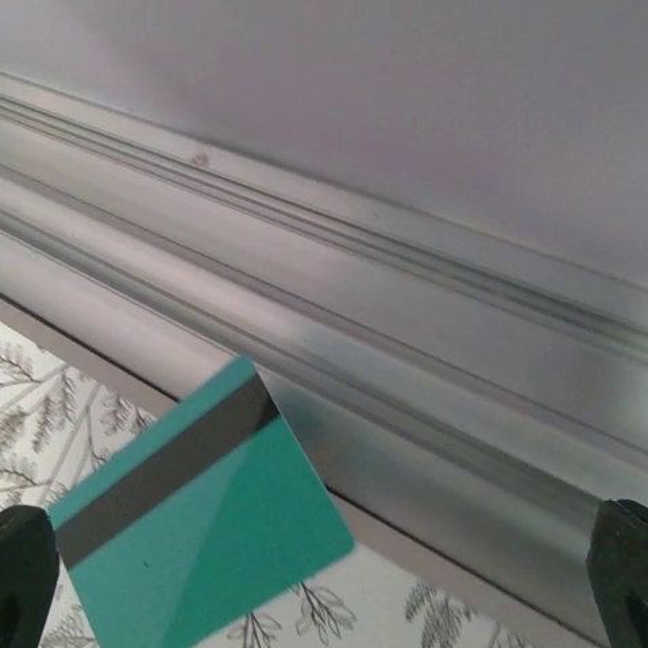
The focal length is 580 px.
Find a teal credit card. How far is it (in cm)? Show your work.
Location: (201, 523)
Endpoints: (137, 438), (241, 613)
Span in the image = sqrt((241 - 137)**2 + (613 - 438)**2) = 204 px
Actual span ~ 5.3 cm
Distance from the camera = focal length * actual span / span in the image = 580 * 5.3 / 204 = 15.1 cm
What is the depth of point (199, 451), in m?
0.149
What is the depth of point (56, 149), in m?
0.235
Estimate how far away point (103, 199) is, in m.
0.222
